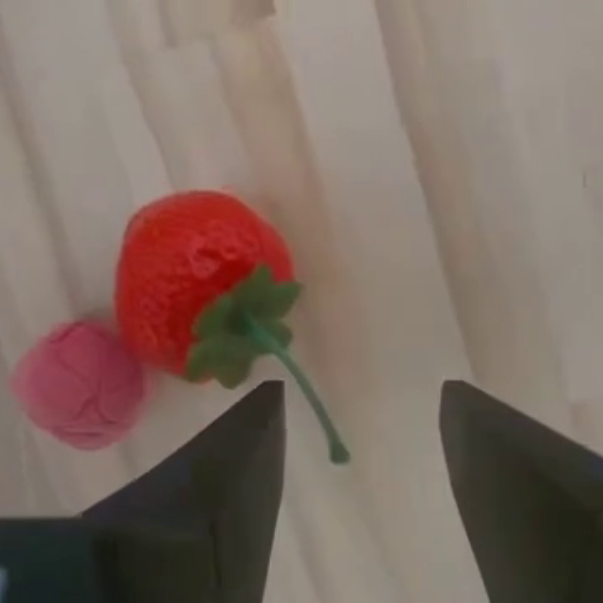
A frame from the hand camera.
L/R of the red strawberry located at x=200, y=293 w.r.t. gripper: left
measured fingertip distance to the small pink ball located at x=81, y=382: 68 millimeters
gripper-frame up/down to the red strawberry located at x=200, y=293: up by 21 millimeters
